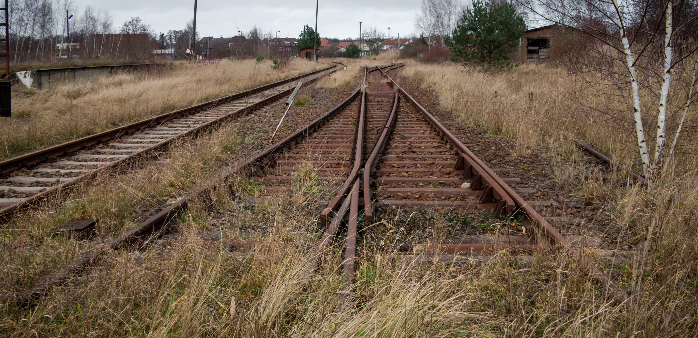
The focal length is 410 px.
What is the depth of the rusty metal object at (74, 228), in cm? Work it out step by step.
Endpoints: (53, 231), (94, 228)
Real span ≈ 33.4 cm
Span in the image = √((94 − 53)² + (231 − 228)²) = 41 px
Depth = focal length × real span / span in the image = 410 × 33.4 / 41 = 334.0 cm
